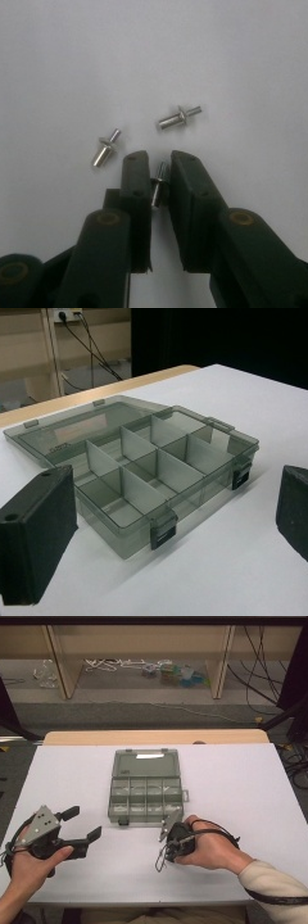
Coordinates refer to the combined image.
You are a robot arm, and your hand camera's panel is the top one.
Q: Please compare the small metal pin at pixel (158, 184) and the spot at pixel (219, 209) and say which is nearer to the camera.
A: spot at pixel (219, 209)
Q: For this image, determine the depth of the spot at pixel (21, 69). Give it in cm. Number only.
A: 11.5
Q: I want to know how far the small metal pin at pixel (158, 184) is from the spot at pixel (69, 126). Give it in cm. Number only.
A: 4.7
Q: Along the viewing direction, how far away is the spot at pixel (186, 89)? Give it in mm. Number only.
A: 117
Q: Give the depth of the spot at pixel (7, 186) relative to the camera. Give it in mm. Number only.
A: 111
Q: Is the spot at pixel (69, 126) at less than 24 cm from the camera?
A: yes
